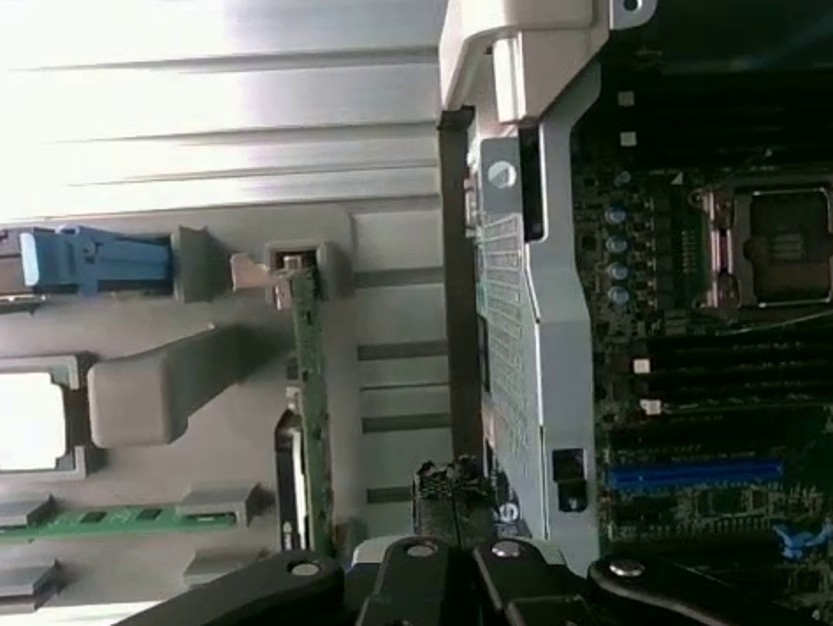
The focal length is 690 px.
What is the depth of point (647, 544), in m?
0.367
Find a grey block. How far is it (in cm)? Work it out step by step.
Pixel: (20, 588)
Edge pixels: (10, 568), (15, 612)
Size in pixels = √((15 − 10)² + (612 − 568)²) = 44 px
True size ≈ 2.3 cm
Distance = focal length × true size ÷ size in pixels = 690 × 2.3 ÷ 44 = 36.1 cm
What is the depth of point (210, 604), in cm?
9.1
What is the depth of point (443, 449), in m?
0.381
